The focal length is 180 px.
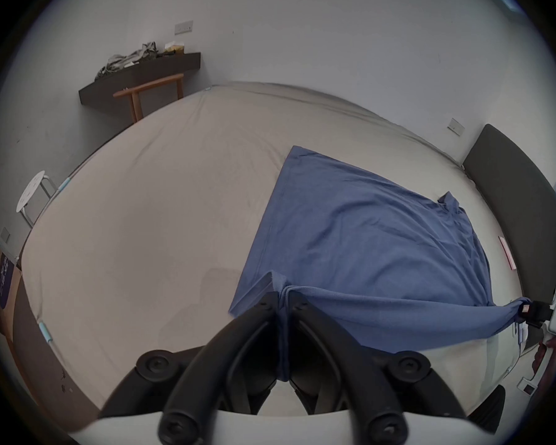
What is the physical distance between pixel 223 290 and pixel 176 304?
6.2 centimetres

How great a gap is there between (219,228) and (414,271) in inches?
13.20

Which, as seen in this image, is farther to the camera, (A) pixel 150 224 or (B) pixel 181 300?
(A) pixel 150 224

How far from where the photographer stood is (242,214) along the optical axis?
27.0 centimetres

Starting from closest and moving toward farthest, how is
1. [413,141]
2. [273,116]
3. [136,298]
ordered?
[136,298]
[273,116]
[413,141]

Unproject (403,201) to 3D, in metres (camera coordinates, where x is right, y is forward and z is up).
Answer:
(0.311, 0.364, 0.051)

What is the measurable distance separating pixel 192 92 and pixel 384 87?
4.712ft

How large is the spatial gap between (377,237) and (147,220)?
389 mm

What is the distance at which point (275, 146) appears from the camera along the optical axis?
0.413 metres

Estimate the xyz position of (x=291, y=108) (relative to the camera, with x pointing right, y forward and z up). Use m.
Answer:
(0.055, 0.648, 0.486)

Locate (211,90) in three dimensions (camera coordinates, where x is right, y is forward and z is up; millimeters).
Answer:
(-379, 761, 737)

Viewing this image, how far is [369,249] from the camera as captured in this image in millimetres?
260

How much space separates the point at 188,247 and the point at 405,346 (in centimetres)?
32.9

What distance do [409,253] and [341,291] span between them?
0.563 feet

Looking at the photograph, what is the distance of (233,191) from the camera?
298mm

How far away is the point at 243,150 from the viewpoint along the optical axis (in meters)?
0.382

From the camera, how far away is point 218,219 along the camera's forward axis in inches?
10.14

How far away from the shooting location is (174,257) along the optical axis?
0.210 metres

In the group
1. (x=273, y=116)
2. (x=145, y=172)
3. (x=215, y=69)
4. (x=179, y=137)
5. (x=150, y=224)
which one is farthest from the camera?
(x=215, y=69)

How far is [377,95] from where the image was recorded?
2.758ft

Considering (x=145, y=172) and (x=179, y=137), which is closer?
(x=145, y=172)

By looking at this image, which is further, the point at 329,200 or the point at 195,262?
the point at 329,200

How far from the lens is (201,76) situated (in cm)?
96.8
